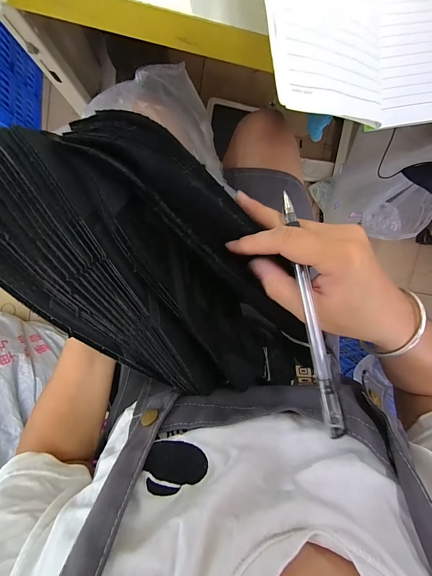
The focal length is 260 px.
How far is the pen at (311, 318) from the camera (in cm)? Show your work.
Edge pixels: (284, 191), (338, 438)
Physical span across the line of sight ≈ 16.7 cm
Span in pixels = √((338 − 284)² + (438 − 191)²) = 253 px
Distance from the camera = focal length × physical span / span in pixels = 260 × 16.7 / 253 = 17.2 cm
